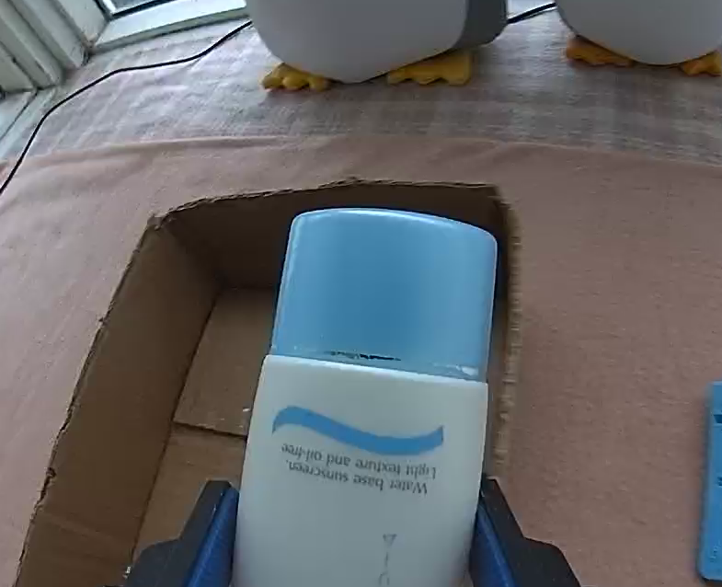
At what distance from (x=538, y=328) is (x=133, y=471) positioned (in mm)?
194

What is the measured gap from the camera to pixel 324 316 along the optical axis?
10.3 centimetres

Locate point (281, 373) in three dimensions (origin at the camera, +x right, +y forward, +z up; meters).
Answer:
(-0.015, 0.103, -0.015)

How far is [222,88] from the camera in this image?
0.428m

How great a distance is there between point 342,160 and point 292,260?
229mm

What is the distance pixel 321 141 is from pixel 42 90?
44.5cm

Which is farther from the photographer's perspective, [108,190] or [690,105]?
[108,190]

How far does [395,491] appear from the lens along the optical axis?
3.68 inches

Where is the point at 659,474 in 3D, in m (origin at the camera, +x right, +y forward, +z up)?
(0.116, 0.189, -0.067)

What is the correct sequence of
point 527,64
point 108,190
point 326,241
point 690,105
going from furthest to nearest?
point 108,190, point 527,64, point 690,105, point 326,241

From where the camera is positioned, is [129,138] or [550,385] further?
[129,138]

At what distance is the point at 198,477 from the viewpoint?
0.243 meters

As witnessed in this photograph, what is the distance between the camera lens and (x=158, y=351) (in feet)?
0.844

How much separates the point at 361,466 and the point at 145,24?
589 mm

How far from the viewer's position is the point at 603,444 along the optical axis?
0.664ft

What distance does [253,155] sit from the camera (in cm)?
35.9

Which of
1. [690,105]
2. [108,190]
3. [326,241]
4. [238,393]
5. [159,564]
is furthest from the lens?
[108,190]

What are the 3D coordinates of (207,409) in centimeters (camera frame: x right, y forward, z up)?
(-7.3, 25.8, -5.4)

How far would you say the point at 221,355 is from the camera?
0.273 metres

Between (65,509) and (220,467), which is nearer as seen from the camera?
(65,509)

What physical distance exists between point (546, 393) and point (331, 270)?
149mm

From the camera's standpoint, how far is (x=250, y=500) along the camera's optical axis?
0.329 ft

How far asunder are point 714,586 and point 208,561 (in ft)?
0.600
